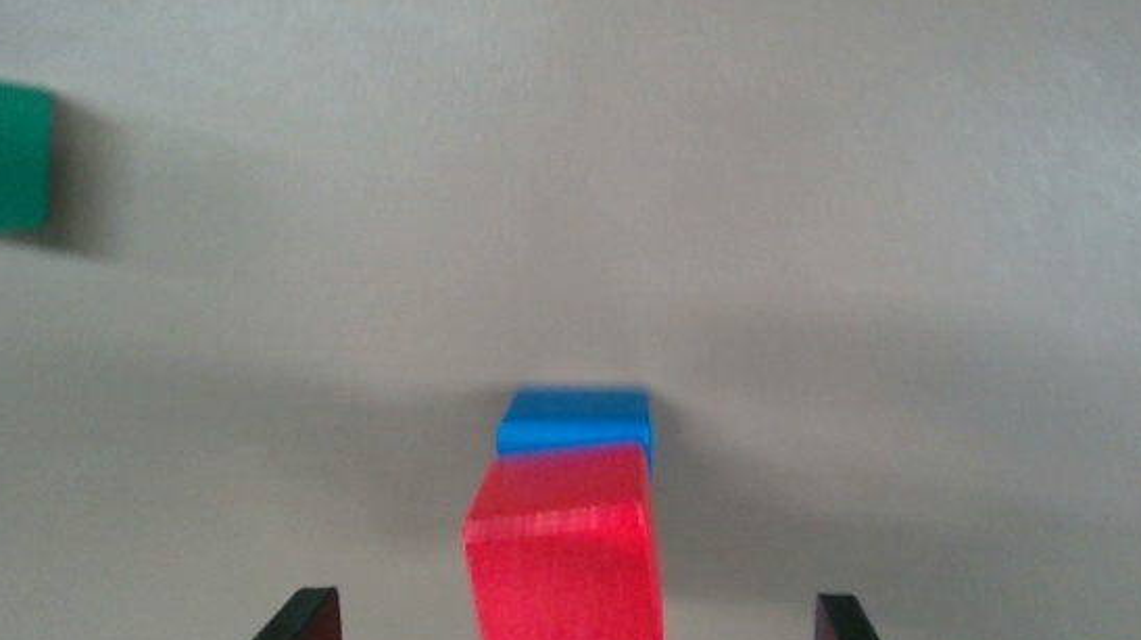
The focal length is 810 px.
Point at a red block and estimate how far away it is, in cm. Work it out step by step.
Pixel: (564, 568)
Edges: (473, 574), (655, 555)
Span in the image = sqrt((655 - 473)**2 + (574 - 555)**2) = 183 px
Real span ~ 4.6 cm
Distance from the camera = focal length * real span / span in the image = 810 * 4.6 / 183 = 20.4 cm
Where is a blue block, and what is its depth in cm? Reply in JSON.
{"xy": [572, 424], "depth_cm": 26.2}
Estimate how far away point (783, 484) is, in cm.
31.0
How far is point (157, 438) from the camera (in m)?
0.304
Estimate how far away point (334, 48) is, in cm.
27.9
